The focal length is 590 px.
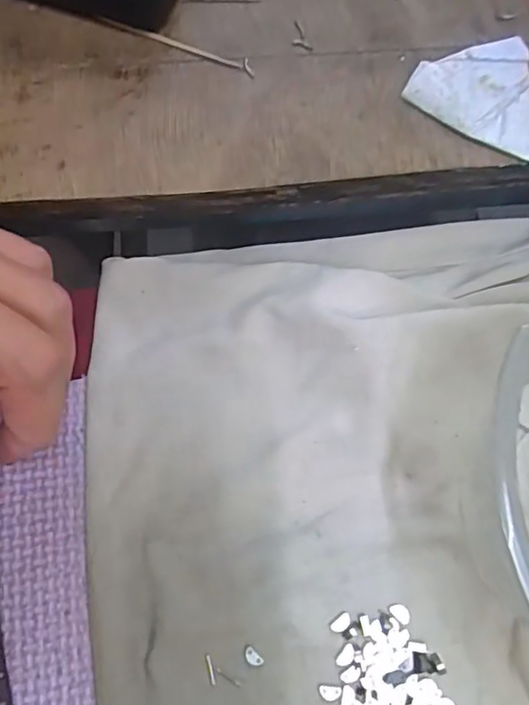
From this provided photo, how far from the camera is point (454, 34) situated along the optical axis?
0.730 ft

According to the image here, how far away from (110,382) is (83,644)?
0.086m

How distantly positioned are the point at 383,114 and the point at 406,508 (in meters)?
0.140

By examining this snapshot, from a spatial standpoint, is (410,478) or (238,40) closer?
(410,478)

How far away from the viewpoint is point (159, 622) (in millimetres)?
186

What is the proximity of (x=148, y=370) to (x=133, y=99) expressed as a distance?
0.098 meters

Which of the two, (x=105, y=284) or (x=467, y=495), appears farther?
(x=105, y=284)

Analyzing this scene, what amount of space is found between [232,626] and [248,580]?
0.048ft

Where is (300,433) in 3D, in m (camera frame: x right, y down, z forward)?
(0.012, 0.027, 0.200)

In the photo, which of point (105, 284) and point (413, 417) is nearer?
point (413, 417)

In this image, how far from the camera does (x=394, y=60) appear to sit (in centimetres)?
22.1

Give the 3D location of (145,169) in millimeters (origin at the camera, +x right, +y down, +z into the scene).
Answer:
(-41, -63, 207)

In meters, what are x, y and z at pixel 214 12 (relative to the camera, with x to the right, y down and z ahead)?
(-0.019, -0.128, 0.225)

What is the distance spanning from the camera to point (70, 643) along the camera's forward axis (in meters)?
0.188

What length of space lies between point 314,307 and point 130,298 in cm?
7.0

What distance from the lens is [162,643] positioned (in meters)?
0.185

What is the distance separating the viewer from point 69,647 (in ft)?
0.616

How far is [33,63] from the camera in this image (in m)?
0.219

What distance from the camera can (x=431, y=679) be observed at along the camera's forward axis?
181 mm

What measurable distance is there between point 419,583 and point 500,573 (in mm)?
32

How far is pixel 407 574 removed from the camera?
190 mm
